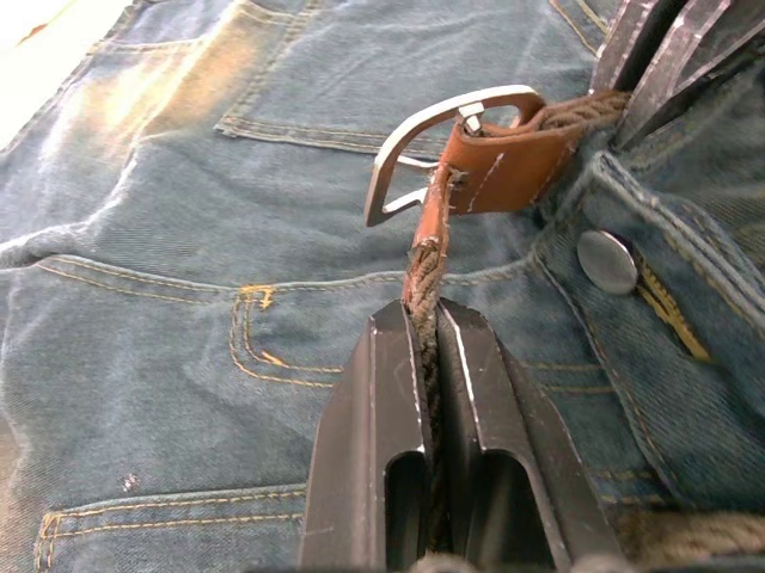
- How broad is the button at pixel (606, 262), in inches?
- Probably around 0.7 inches.
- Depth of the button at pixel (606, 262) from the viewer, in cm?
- The button at pixel (606, 262) sits about 11.2 centimeters away.
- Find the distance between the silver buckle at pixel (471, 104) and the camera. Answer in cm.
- That's 10.5 centimeters.
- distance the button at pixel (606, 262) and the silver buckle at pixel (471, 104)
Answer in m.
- ~0.049 meters
